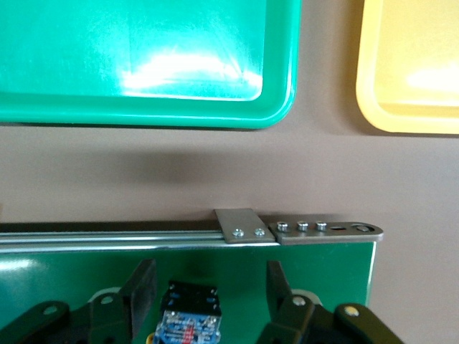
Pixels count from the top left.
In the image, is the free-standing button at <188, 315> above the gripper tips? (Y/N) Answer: N.
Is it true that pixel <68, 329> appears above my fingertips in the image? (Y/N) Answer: N.
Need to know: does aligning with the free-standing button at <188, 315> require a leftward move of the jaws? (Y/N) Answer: Y.
